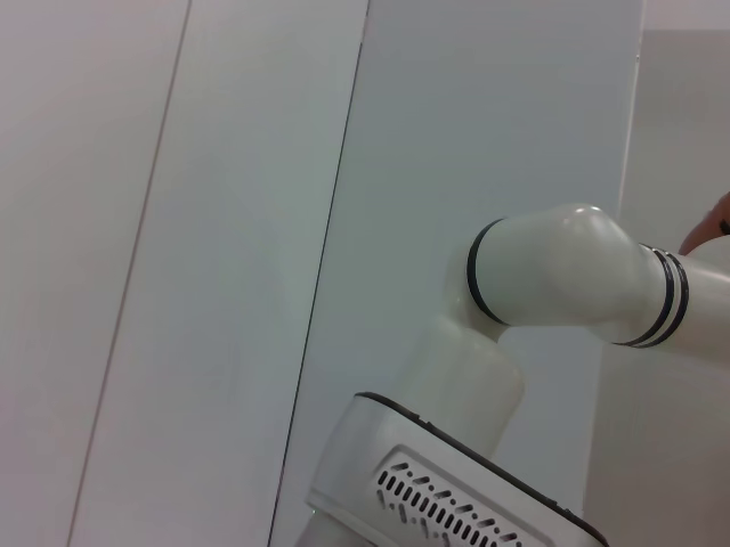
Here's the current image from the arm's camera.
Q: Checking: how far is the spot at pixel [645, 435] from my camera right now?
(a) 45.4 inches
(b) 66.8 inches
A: b
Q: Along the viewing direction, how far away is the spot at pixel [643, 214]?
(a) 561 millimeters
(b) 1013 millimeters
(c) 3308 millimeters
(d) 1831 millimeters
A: d
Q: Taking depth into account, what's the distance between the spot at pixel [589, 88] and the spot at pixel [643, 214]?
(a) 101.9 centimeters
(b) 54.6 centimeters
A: a
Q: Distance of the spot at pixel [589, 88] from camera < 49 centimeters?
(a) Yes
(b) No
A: b
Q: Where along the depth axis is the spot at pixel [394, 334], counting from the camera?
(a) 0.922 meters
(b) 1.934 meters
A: a
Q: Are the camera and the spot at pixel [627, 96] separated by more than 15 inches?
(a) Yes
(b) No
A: a
